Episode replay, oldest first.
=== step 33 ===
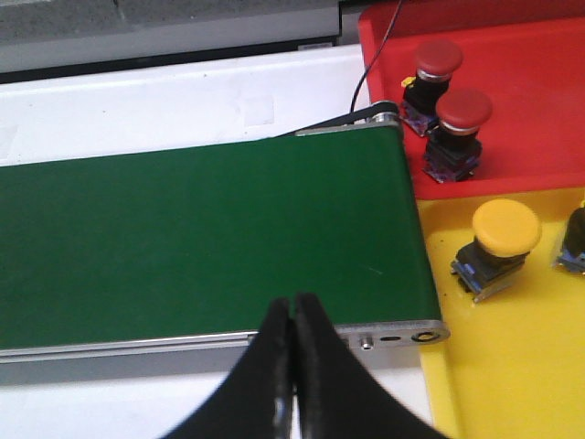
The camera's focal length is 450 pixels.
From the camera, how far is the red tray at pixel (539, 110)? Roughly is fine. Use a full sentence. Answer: The red tray at pixel (539, 110) has a depth from the camera of 405 millimetres.
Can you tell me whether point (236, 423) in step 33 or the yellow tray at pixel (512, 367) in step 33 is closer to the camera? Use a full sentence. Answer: Of point (236, 423) in step 33 and the yellow tray at pixel (512, 367) in step 33, the one in front from the camera's view is point (236, 423) in step 33.
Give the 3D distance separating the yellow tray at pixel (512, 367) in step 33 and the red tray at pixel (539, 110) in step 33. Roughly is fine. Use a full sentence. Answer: The distance separating the yellow tray at pixel (512, 367) in step 33 and the red tray at pixel (539, 110) in step 33 is roughly 238 millimetres.
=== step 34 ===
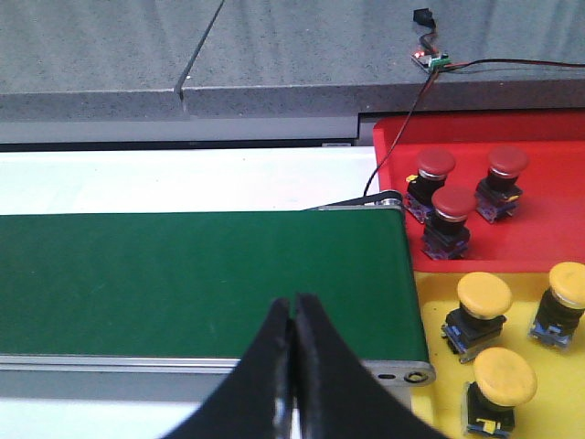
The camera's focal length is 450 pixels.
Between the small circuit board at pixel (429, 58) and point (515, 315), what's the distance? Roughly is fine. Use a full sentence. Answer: The Euclidean distance from the small circuit board at pixel (429, 58) to point (515, 315) measures 305 millimetres.
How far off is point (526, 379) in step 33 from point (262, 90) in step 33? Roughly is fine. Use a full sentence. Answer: Going straight from point (262, 90) in step 33 to point (526, 379) in step 33 covers 349 millimetres.
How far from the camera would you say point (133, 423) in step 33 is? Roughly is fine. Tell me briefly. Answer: The depth of point (133, 423) in step 33 is 302 millimetres.
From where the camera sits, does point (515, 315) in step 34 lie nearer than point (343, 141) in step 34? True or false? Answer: True
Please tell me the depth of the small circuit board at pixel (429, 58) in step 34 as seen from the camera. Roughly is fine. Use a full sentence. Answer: The depth of the small circuit board at pixel (429, 58) in step 34 is 531 millimetres.
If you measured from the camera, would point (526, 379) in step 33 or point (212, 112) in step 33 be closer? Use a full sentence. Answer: Measured from the camera, the closer of point (526, 379) in step 33 and point (212, 112) in step 33 is point (526, 379) in step 33.
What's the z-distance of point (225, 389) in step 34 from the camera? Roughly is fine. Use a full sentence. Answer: Point (225, 389) in step 34 has a depth from the camera of 75 millimetres.
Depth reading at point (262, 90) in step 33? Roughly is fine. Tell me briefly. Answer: The depth of point (262, 90) in step 33 is 473 millimetres.
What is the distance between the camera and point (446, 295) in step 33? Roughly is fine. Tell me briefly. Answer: Point (446, 295) in step 33 is at a depth of 320 millimetres.
